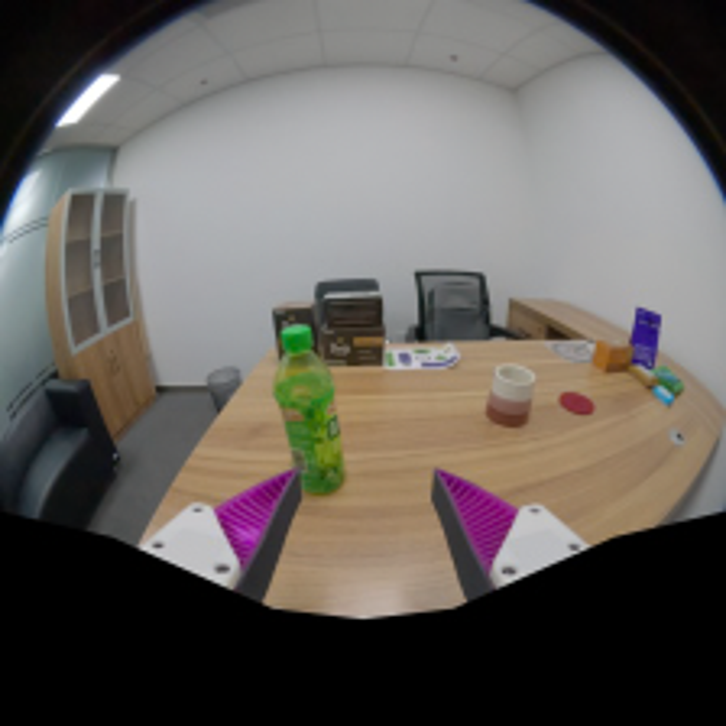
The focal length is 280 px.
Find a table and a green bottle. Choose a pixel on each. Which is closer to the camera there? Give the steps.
Table: pixel (406, 455), depth ≈ 38.3 cm
Green bottle: pixel (309, 413), depth ≈ 26.6 cm
Compare the depths: 26.6 < 38.3
Answer: green bottle
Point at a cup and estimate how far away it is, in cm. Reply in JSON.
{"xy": [513, 393], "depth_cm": 39.5}
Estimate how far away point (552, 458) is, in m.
0.335
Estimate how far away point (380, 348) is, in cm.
64.9
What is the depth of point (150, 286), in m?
1.829
